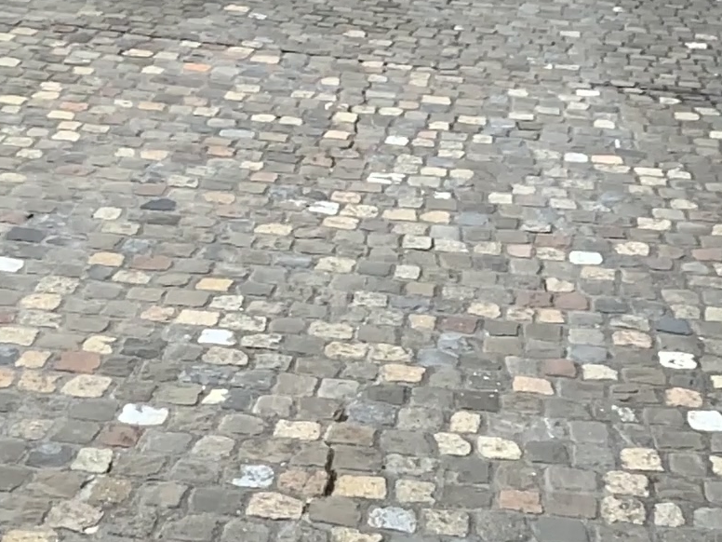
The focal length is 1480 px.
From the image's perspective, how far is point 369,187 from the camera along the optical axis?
4.47 m

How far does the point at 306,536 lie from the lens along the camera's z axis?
8.85 ft

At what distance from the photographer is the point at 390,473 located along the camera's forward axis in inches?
115

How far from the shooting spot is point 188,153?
15.4ft

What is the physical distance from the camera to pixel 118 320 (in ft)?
11.6

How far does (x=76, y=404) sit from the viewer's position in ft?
10.3

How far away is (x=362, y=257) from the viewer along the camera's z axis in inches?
157

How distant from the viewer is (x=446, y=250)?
406cm
